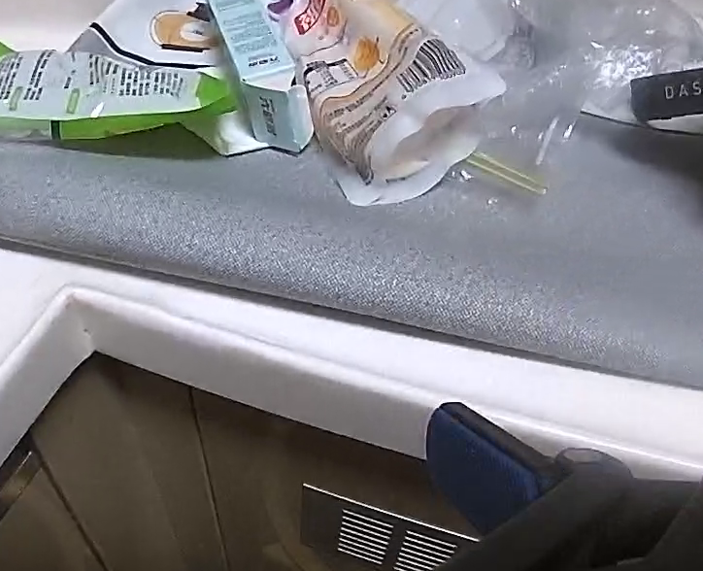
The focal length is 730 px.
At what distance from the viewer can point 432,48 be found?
328 mm

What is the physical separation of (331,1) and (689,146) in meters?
0.218

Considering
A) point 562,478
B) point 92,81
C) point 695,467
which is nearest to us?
point 562,478

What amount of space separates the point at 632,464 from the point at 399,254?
12.3 cm

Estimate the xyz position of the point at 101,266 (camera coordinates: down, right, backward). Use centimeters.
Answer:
(-0.8, -11.1, -30.7)

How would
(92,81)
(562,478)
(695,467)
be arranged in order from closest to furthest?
(562,478) → (695,467) → (92,81)

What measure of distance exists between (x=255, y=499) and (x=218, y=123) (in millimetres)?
222

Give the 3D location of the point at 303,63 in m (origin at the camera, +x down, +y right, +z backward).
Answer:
(-0.119, -0.024, -0.377)

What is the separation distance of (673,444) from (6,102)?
1.077 feet

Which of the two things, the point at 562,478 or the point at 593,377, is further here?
the point at 593,377

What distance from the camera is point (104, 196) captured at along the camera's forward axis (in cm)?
29.5

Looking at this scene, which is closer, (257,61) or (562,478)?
(562,478)

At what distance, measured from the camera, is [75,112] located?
1.008ft

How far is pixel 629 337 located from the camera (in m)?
0.266

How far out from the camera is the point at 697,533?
3.20 inches

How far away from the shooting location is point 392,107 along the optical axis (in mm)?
324

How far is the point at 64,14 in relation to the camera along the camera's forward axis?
0.468 metres

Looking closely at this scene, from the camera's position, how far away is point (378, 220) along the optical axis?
0.308 metres

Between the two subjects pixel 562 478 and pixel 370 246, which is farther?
pixel 370 246

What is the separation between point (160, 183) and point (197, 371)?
0.275 ft

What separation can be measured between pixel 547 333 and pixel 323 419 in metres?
0.095

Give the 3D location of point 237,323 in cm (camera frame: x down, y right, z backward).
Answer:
(1.5, -4.5, -28.6)

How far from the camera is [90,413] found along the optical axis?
0.346 meters
